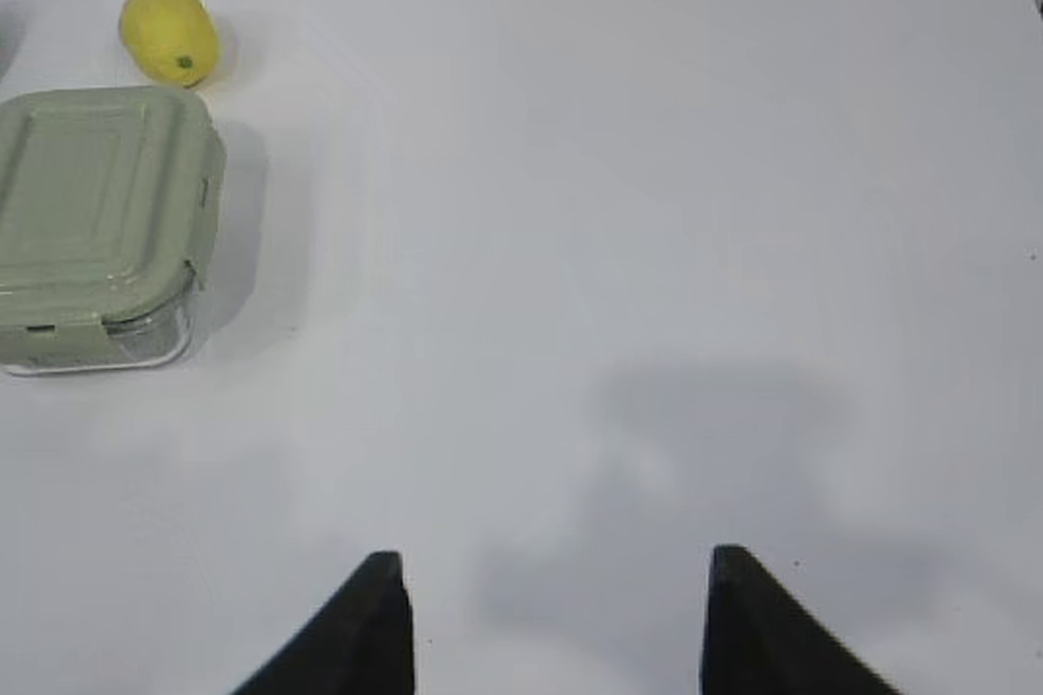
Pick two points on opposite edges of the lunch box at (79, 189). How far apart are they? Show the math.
True span ≈ 12.3 cm
Edges: (79, 90), (79, 370)
Span in pixels = 370 − 90 = 280 px
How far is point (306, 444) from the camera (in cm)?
39.5
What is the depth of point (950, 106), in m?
0.527
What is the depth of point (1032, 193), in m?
0.490
